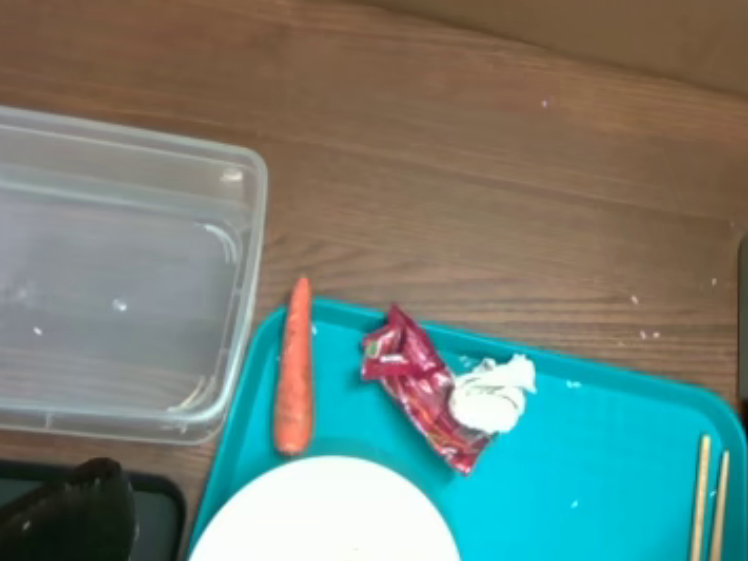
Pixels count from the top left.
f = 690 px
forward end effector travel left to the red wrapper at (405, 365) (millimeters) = 351
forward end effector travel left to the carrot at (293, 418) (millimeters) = 309
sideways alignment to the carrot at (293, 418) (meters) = 0.118 to the left
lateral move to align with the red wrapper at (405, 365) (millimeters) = 42 to the left
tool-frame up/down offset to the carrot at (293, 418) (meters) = 0.241 down
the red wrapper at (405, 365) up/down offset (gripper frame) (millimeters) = 225 down
